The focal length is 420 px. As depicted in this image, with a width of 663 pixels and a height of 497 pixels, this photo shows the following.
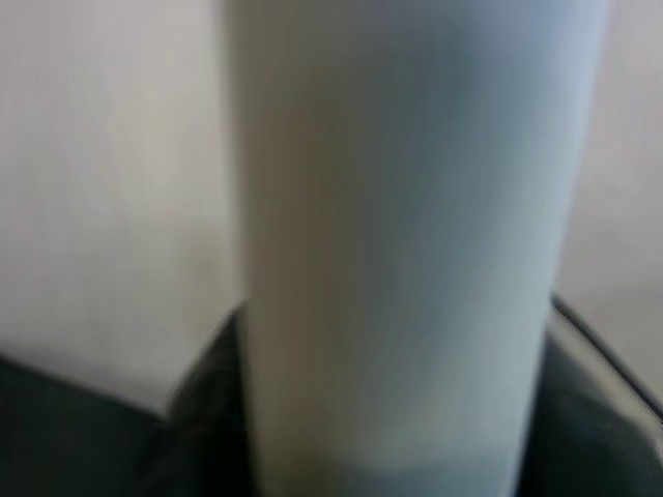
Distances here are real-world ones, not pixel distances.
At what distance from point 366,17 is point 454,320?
5.5 cm

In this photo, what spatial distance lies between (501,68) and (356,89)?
0.025m

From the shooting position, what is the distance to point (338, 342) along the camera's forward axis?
8.3cm

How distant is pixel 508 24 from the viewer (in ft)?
0.234

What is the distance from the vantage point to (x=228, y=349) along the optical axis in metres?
0.072

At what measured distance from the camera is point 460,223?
7.2 cm

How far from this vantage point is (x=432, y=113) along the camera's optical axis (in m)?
0.067

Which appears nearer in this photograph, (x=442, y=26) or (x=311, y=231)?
(x=442, y=26)

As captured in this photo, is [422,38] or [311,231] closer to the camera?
[422,38]

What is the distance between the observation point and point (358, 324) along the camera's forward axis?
0.080 m

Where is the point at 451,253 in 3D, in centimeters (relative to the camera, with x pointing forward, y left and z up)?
(7.4, -2.0, -0.1)

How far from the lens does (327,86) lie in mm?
77

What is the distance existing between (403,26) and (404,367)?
0.187 ft

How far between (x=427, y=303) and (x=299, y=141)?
44mm

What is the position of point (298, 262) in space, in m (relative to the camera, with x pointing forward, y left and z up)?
(0.109, 0.009, -0.004)

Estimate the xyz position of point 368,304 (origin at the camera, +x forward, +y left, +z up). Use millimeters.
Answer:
(78, -6, -11)

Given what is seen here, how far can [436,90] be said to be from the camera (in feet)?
0.215

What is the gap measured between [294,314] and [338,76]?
0.192 ft

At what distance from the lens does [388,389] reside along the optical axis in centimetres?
7.8
